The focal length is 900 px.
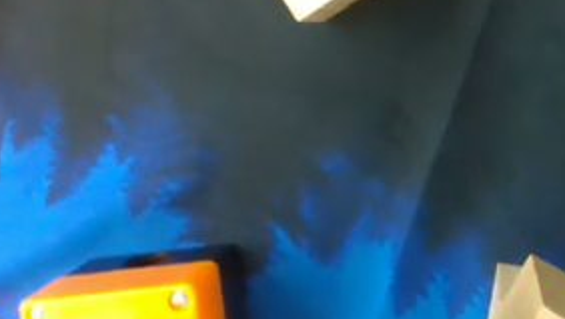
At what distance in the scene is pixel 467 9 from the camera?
0.390 meters

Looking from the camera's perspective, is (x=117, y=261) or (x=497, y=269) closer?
(x=497, y=269)

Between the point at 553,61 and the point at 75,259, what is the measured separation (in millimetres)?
240

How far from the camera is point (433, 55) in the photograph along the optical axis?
397 millimetres

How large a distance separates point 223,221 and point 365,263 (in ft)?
0.225

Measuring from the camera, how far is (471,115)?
1.304 ft

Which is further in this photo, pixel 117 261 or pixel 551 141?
pixel 117 261

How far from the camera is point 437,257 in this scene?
0.412 m

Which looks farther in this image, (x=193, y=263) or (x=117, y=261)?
(x=117, y=261)

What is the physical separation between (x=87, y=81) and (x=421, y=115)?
0.154 metres

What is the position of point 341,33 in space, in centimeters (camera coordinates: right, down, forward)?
(2.6, -5.7, 40.4)

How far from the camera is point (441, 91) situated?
39.9 centimetres

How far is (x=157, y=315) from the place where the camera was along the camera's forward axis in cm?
37.6

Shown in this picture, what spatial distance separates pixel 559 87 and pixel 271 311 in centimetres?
16.9

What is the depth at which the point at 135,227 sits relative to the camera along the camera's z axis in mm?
440

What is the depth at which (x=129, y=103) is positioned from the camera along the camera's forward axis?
431mm

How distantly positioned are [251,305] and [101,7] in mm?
153

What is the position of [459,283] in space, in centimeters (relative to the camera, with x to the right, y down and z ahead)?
(8.1, 5.7, 41.1)

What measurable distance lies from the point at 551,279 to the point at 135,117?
20.6cm

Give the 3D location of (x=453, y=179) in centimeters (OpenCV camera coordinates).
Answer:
(7.7, 0.9, 40.4)

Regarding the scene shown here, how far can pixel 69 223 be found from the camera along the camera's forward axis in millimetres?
446
